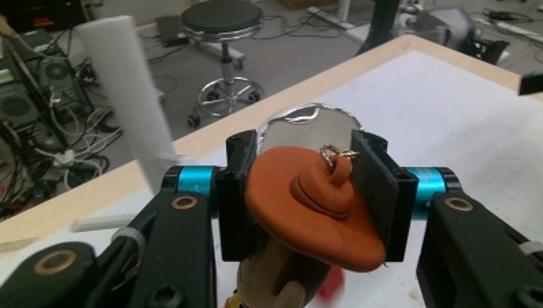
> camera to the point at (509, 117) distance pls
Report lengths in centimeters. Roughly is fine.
I'd estimate 48 cm.
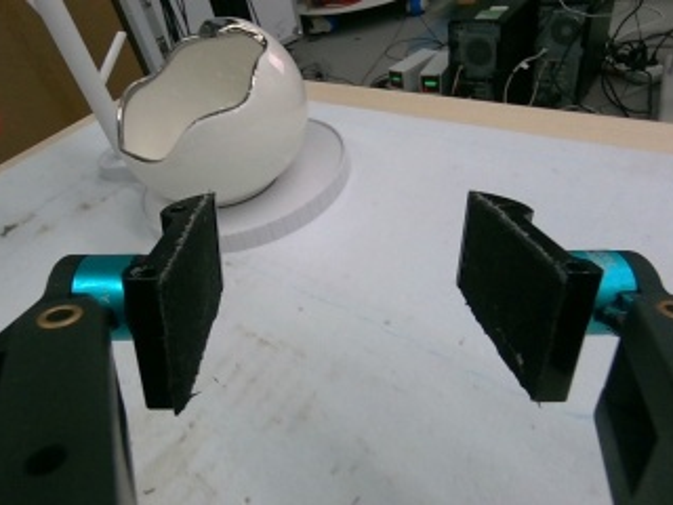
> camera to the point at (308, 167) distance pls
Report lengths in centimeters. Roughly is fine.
I'd estimate 34 cm.
